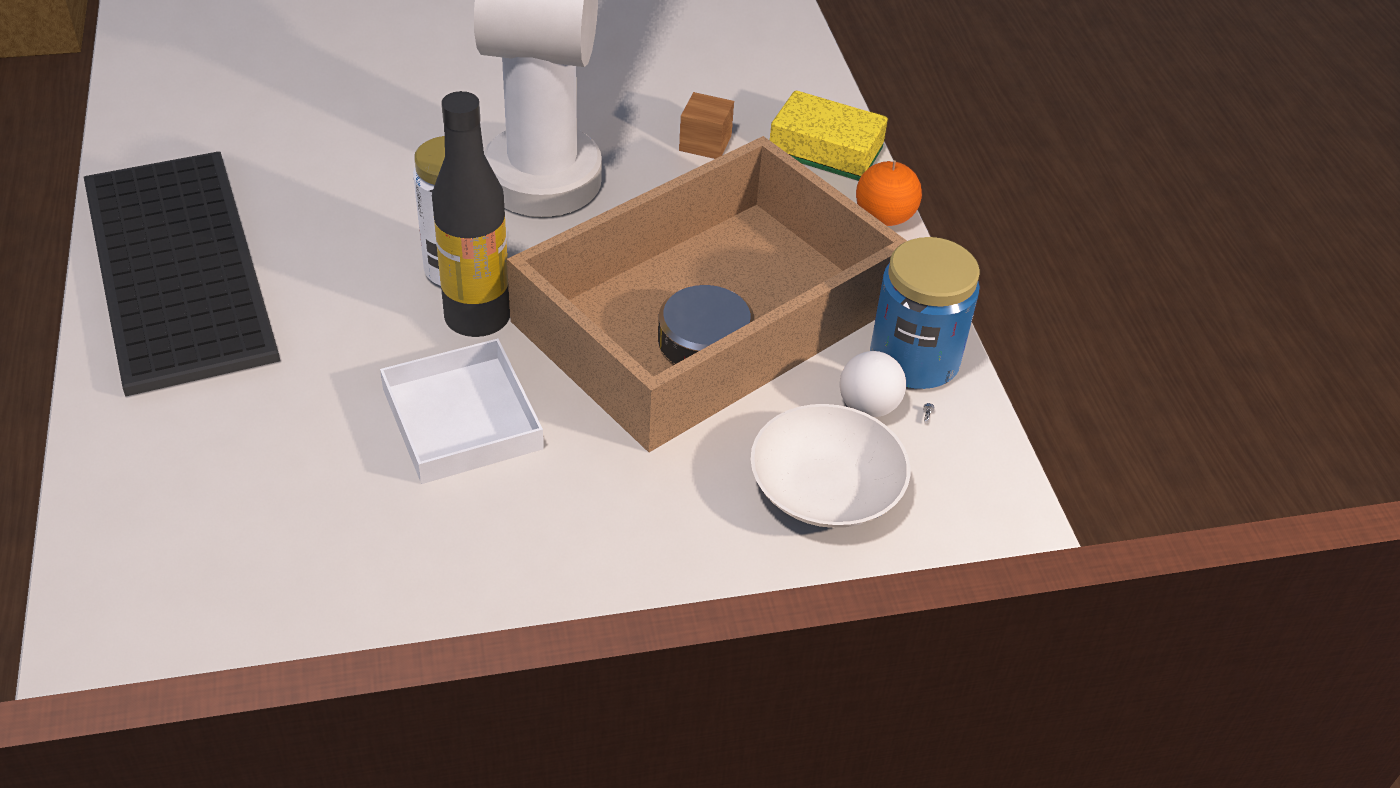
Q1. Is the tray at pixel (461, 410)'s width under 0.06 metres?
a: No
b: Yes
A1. a

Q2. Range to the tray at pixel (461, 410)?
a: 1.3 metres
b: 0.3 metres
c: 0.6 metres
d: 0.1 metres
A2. a

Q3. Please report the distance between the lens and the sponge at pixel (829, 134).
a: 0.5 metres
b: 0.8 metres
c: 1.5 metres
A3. c

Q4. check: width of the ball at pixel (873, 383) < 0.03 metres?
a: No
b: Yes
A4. a

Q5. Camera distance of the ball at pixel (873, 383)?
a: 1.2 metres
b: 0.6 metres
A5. a

